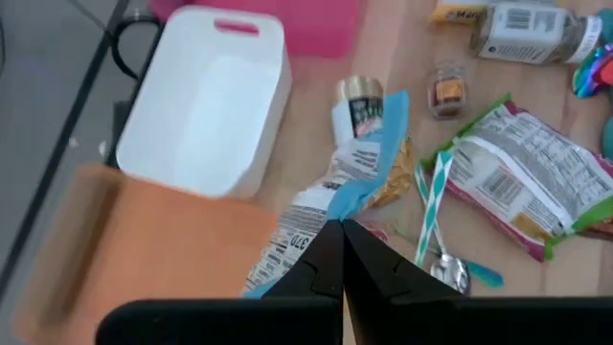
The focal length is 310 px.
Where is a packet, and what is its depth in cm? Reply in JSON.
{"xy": [529, 176], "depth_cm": 28.1}
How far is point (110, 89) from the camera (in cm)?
149.2
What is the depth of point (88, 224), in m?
0.365
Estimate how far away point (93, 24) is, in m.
1.601
